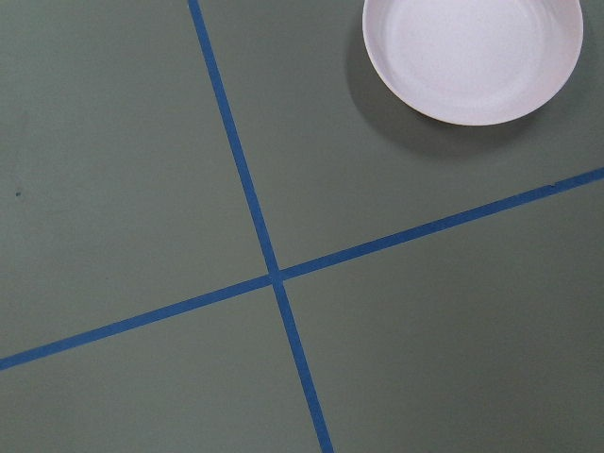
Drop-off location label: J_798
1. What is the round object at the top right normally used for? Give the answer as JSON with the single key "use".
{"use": "holding or serving food"}
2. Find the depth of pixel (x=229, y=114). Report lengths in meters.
0.429 m
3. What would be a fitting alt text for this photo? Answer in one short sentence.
A pale round dish sits on a grey surface marked with two crossing blue lines.
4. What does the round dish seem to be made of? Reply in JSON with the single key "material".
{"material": "plastic"}
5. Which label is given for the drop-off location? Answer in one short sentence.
The drop-off location is labelled J_798.
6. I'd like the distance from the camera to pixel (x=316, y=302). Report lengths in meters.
0.405 m
